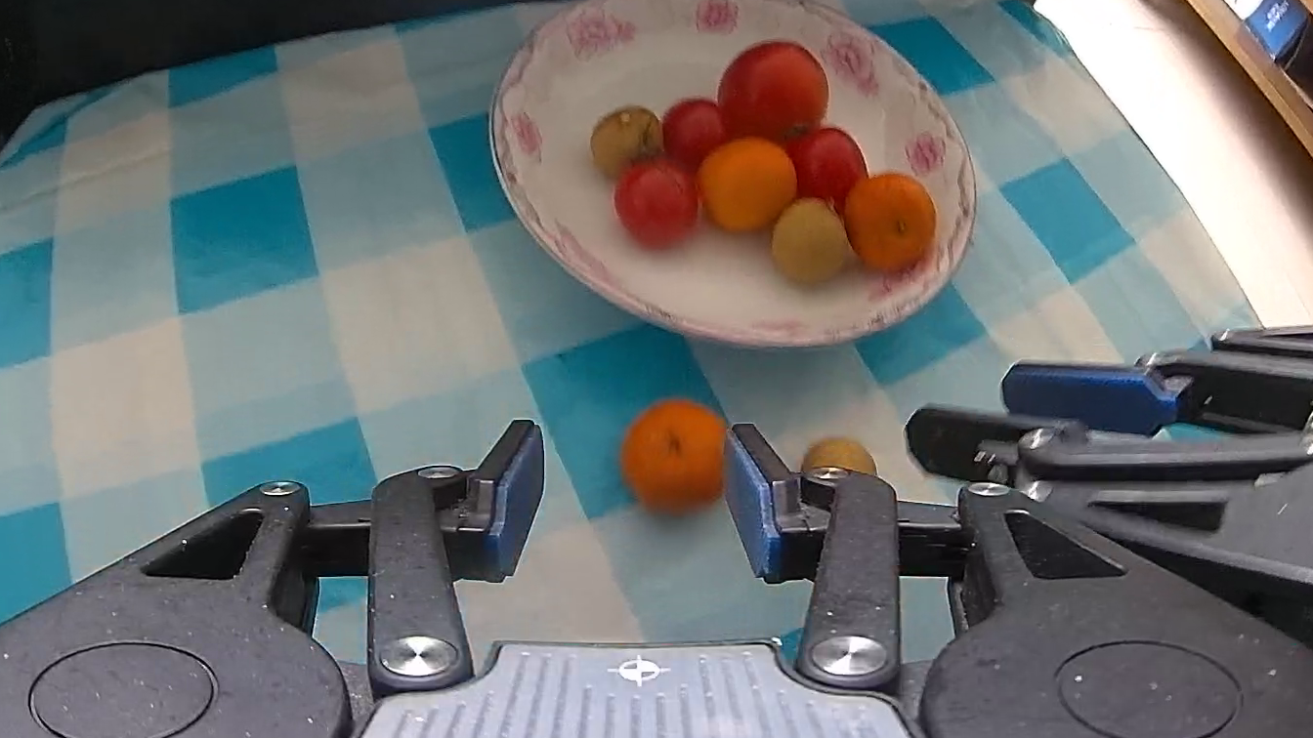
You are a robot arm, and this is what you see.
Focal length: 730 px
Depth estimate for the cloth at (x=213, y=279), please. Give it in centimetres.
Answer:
23.0 cm.
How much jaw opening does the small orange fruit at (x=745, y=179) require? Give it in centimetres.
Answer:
Something like 3.4 cm.
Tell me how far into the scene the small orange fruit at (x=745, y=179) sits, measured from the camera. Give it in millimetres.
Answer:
Roughly 243 mm from the viewpoint.
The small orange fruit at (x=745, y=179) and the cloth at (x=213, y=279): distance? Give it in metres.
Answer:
Roughly 0.192 m.
